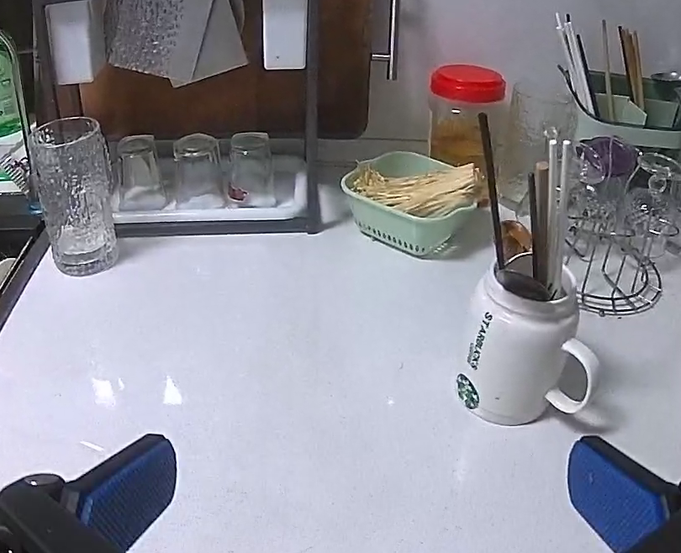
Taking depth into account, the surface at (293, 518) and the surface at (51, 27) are 0.523 meters apart.
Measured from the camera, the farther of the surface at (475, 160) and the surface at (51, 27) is the surface at (475, 160).
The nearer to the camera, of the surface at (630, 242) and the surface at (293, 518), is the surface at (293, 518).
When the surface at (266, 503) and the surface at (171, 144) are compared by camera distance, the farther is the surface at (171, 144).
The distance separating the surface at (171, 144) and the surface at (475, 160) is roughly 0.366 meters.
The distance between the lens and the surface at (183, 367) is 0.549 meters.
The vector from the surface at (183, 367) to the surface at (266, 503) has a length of 0.163 meters.
